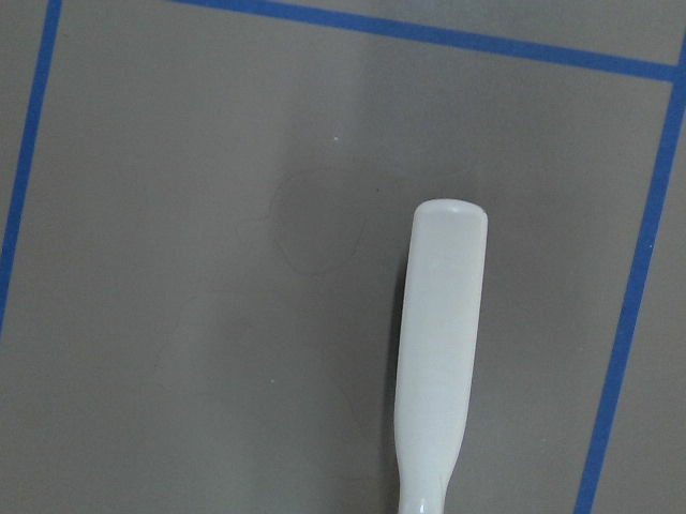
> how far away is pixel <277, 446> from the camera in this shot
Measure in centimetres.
Roughly 31.1 cm
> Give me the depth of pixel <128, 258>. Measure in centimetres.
Roughly 31.6 cm
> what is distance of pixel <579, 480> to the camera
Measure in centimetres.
Roughly 29.1 cm
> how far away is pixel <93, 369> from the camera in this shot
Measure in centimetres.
Roughly 32.2 cm
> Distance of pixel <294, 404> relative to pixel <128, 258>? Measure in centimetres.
Roughly 14.0 cm
